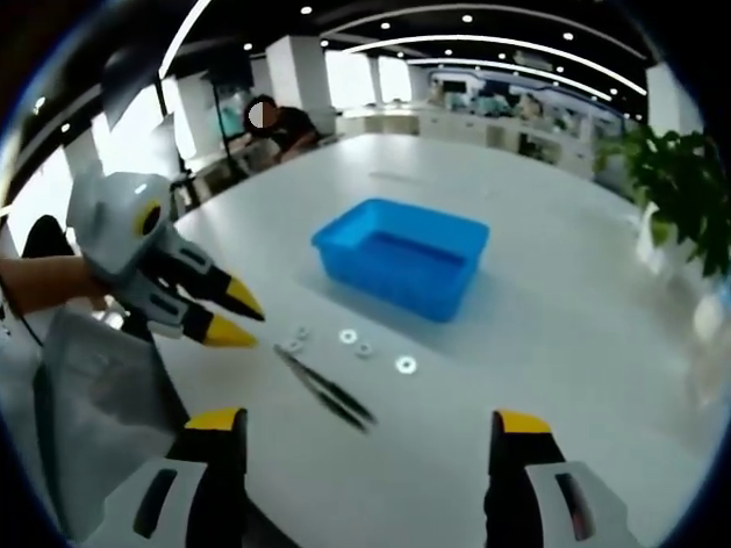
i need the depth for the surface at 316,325 About 240mm
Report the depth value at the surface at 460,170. About 568mm
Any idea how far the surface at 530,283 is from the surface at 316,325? About 253mm
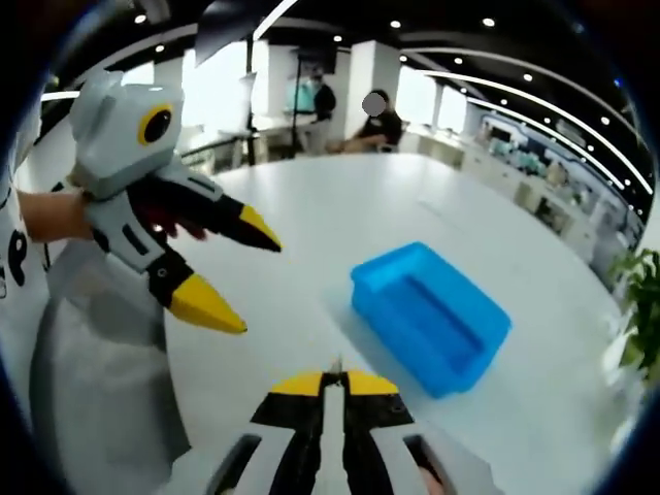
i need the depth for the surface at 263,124 About 1910mm
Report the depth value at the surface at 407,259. About 277mm
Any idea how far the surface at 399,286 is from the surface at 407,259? About 38mm
